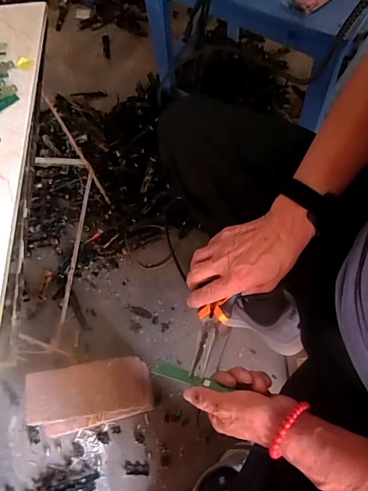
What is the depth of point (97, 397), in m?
0.750
